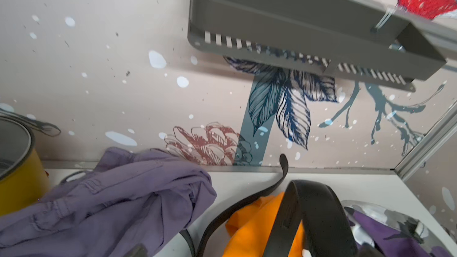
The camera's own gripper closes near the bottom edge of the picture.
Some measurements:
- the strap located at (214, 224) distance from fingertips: 33.7 centimetres
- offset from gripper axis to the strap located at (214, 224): 7.1 centimetres to the left, 24.0 centimetres down
